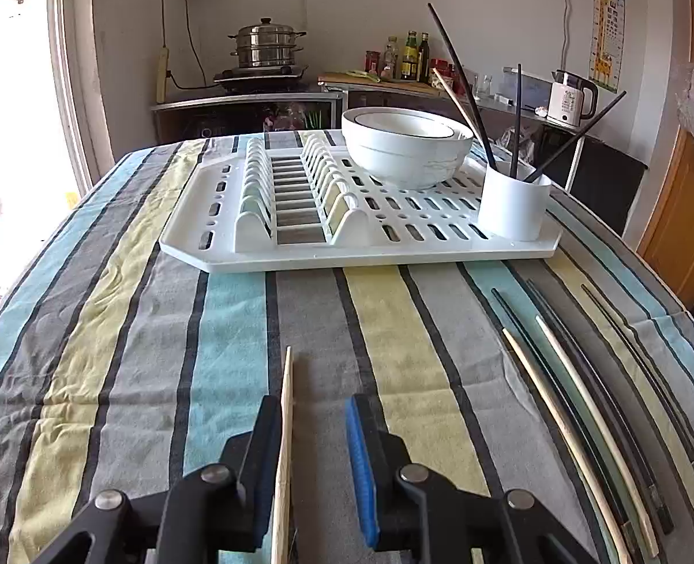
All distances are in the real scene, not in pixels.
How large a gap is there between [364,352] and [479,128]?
237 mm

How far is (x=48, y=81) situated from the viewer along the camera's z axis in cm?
70.4

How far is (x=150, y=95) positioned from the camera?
1068 mm

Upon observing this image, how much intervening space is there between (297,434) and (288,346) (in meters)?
0.060

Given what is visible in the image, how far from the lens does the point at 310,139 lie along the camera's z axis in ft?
1.583

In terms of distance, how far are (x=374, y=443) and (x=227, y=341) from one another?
0.481ft

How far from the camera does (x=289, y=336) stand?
0.705ft

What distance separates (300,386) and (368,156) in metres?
0.268

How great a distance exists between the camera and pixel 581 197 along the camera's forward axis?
1584 millimetres

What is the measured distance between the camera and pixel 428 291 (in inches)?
10.26

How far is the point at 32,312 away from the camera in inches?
8.26

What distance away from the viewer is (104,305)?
22.3cm

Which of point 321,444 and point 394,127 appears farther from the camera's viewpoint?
point 394,127

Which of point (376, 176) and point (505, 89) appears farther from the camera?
point (505, 89)

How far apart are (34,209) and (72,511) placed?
75.28 inches

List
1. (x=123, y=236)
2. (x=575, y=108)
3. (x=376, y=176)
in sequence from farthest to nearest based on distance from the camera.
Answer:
1. (x=575, y=108)
2. (x=376, y=176)
3. (x=123, y=236)

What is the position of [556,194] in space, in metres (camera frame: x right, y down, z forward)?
(0.339, -0.146, 0.487)

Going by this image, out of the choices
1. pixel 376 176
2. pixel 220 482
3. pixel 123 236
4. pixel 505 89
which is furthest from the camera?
pixel 505 89

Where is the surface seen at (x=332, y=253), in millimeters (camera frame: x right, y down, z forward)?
(-11, -22, 272)

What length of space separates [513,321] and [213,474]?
229 mm

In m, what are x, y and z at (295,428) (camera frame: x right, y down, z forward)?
(-0.025, 0.073, 0.165)

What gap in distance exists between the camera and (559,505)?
0.133m

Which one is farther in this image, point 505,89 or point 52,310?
point 505,89
